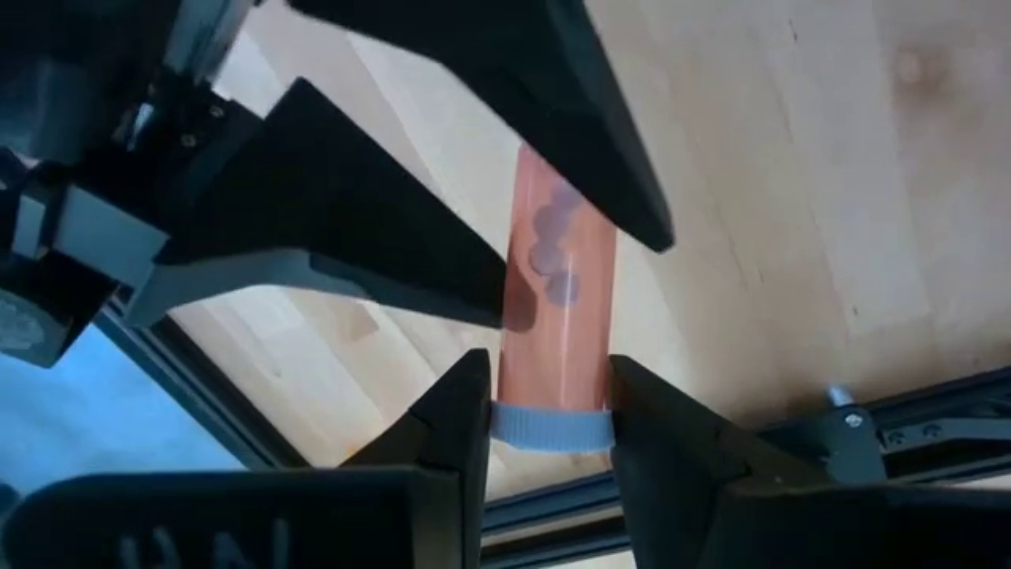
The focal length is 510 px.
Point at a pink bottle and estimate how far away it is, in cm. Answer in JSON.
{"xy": [553, 416], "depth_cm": 9.5}
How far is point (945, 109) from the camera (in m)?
0.248
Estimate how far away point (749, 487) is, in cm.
5.6
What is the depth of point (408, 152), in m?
0.297
